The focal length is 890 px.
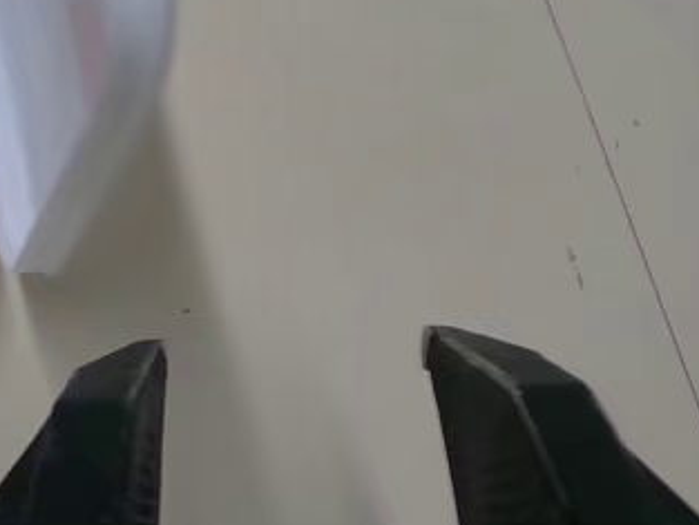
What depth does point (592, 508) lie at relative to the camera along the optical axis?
0.222 ft

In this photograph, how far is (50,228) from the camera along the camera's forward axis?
15.5 centimetres

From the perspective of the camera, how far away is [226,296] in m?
0.202

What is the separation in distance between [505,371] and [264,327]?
0.408ft

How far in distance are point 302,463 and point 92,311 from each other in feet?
0.188

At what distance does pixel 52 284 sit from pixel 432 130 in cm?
11.3

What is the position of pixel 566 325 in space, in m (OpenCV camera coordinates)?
(0.056, 0.017, 0.244)

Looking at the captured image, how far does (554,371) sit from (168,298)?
127 millimetres

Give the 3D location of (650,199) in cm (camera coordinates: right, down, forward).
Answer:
(8.7, -1.8, 27.3)

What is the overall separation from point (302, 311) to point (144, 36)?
0.385 ft

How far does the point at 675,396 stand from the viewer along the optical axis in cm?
25.2

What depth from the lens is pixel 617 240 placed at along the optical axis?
0.859 ft

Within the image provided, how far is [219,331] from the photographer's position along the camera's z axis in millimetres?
198

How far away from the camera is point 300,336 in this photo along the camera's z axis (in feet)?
0.676

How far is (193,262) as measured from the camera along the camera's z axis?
20.1cm

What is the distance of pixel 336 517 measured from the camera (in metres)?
0.192

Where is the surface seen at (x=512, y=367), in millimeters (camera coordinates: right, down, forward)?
(15, 10, 85)
